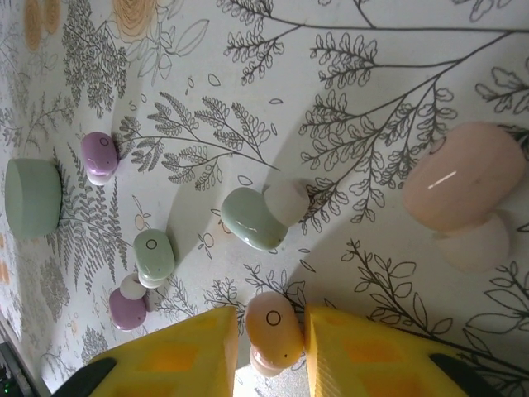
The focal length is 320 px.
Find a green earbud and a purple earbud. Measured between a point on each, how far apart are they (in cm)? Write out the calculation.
Green earbud: at (252, 217), depth: about 8.8 cm
Purple earbud: at (100, 156), depth: about 15.5 cm
Offset across the image: about 8.1 cm
Depth offset = 15.5 - 8.8 = 6.7 cm
Total distance = sqrt(offset across the image^2 + depth offset^2) = sqrt(8.1^2 + 6.7^2) = 10.5 cm
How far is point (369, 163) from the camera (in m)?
0.08
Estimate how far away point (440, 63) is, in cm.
6.7
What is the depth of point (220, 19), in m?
0.11
